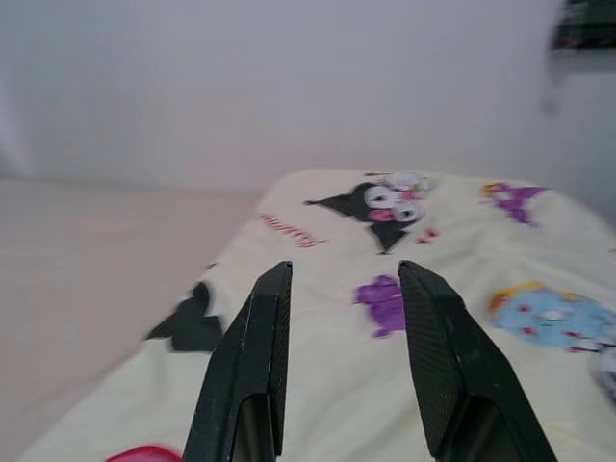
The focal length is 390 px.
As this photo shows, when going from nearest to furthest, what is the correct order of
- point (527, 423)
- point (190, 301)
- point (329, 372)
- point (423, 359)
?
point (527, 423) < point (423, 359) < point (329, 372) < point (190, 301)

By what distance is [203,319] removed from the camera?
0.457 m

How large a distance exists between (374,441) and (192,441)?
29.1 cm

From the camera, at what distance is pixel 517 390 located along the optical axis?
66 millimetres

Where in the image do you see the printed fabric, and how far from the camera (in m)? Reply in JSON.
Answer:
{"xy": [385, 307], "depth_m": 0.458}

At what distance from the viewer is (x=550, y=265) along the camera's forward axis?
1.807 ft

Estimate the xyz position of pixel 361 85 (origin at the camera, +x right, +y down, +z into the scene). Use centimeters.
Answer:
(11.6, -30.2, 83.0)

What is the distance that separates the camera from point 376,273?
1.750 feet

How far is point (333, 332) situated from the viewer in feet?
1.394

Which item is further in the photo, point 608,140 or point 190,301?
point 608,140

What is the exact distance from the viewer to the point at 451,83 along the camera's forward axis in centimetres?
80.5

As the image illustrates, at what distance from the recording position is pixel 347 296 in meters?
0.485

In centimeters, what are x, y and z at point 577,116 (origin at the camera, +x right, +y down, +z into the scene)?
(55.7, -22.5, 79.3)

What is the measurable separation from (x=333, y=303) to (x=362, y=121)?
1.662 feet

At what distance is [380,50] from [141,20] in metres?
0.525

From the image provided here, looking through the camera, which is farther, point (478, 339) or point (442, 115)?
point (442, 115)

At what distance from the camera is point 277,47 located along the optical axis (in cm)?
82.9

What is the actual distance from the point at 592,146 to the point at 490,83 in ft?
0.826
